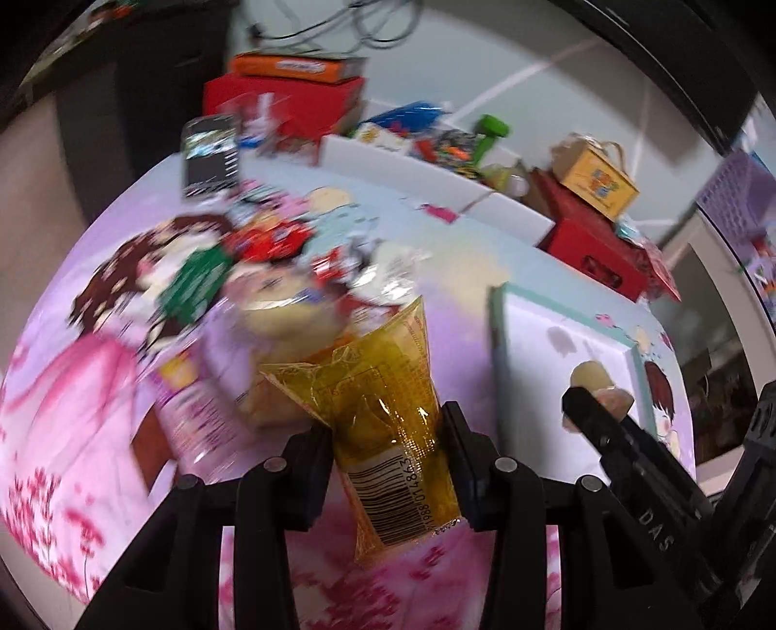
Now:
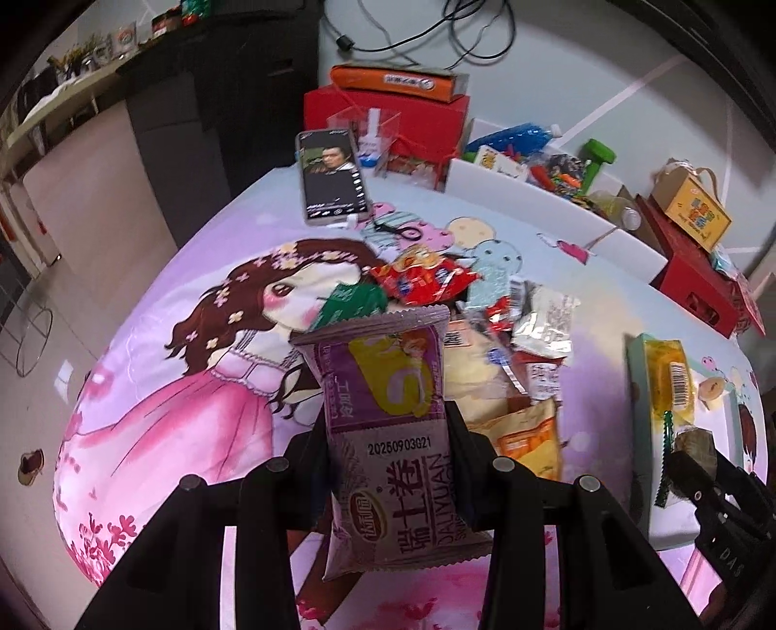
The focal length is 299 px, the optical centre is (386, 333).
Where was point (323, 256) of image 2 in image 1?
[193, 227]
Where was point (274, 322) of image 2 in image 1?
[147, 286]
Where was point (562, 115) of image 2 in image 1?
[454, 92]
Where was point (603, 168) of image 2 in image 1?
[497, 143]
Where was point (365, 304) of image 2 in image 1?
[209, 262]
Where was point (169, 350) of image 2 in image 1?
[70, 319]
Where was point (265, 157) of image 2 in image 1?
[169, 143]
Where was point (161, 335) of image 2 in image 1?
[64, 307]
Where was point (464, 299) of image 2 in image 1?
[301, 254]
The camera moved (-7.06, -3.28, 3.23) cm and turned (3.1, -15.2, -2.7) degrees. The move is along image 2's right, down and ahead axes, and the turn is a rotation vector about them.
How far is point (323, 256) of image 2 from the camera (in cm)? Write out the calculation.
In image 1: (193, 227)
Lens distortion: too large to triangulate
Estimated depth: about 28.7 cm
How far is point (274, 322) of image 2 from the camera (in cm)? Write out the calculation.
In image 1: (147, 286)
Lens distortion: too large to triangulate
Estimated depth: about 24.4 cm
